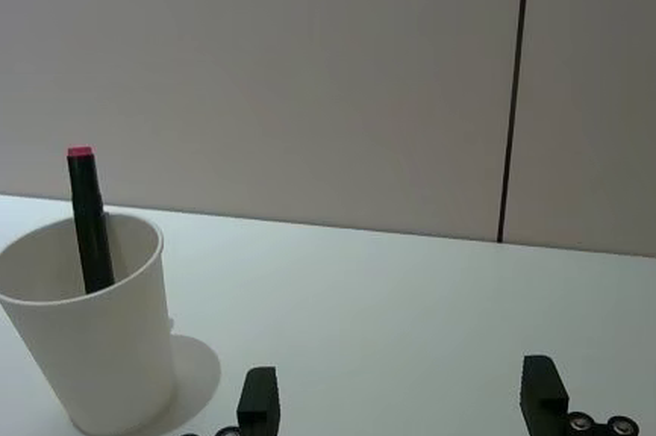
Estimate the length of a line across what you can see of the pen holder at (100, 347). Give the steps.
True size ≈ 12.8 cm
Edges: (70, 220), (88, 434)
Apparent size = √((88 − 70)² + (434 − 220)²) = 215 px
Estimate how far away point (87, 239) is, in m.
0.34
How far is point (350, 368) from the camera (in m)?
0.41
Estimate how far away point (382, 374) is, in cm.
40.1
